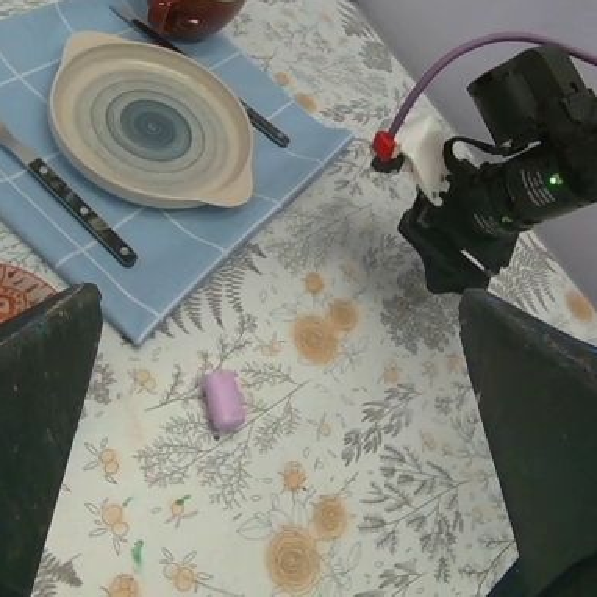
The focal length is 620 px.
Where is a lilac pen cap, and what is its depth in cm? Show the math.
Location: (225, 405)
Opposite edges: (216, 370), (231, 429)
Size in the image = sqrt((231 - 216)^2 + (429 - 370)^2) = 61 px
Real size ≈ 4.3 cm
Distance = focal length * real size / size in the image = 620 * 4.3 / 61 = 43.7 cm
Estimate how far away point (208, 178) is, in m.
0.555
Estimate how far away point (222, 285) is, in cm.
51.6
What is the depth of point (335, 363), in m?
0.521
